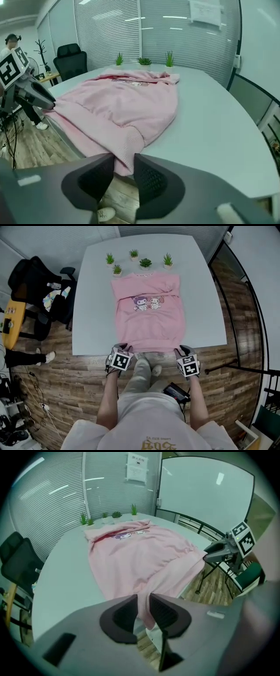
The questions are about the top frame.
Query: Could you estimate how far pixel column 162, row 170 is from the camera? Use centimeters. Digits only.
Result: 7
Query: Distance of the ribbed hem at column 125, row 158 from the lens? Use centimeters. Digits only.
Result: 10
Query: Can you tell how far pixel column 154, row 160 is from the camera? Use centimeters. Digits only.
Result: 9
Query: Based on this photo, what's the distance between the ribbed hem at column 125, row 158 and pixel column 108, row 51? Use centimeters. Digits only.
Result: 135
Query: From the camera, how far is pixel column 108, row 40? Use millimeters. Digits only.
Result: 919
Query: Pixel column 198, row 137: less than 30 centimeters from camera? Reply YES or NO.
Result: YES
